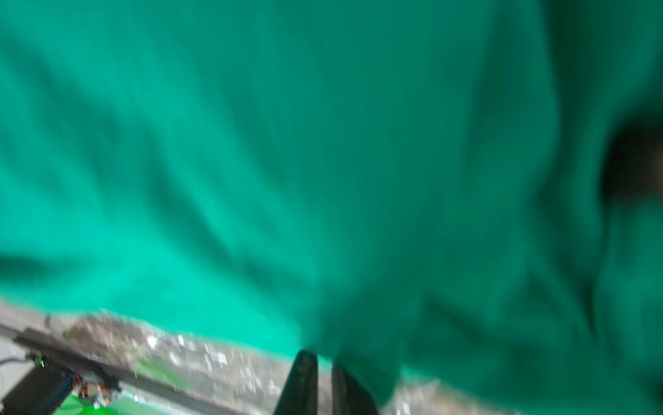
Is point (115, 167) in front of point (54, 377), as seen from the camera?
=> Yes
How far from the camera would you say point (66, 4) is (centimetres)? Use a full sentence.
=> The camera is separated from point (66, 4) by 4.9 cm.
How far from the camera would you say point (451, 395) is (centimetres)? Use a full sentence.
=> The scene depth at point (451, 395) is 12.9 cm.
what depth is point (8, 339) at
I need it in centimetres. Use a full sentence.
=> The camera sees point (8, 339) at a depth of 42.5 cm.
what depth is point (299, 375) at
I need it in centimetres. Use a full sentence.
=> The distance from the camera to point (299, 375) comes out to 7.8 cm.
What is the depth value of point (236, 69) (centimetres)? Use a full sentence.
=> The camera is separated from point (236, 69) by 4.9 cm.
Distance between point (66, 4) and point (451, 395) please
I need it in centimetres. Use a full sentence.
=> Measured point to point, point (66, 4) and point (451, 395) are 17.4 cm apart.
